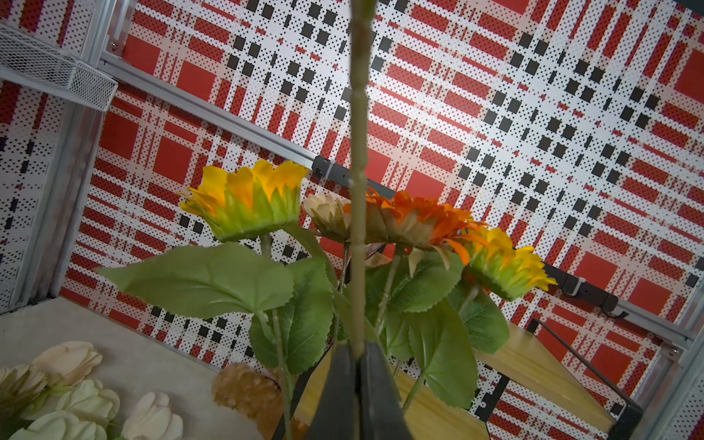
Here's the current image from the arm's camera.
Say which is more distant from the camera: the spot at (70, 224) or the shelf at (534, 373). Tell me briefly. That would be the spot at (70, 224).
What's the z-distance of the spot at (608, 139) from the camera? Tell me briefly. About 454 mm from the camera.
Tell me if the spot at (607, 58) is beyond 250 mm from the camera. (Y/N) Y
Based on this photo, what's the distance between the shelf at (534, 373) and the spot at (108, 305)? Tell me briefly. Roughly 783 mm in a straight line.
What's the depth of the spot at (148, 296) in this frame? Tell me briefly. I'd say 121 mm.
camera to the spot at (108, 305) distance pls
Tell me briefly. Roughly 541 mm.
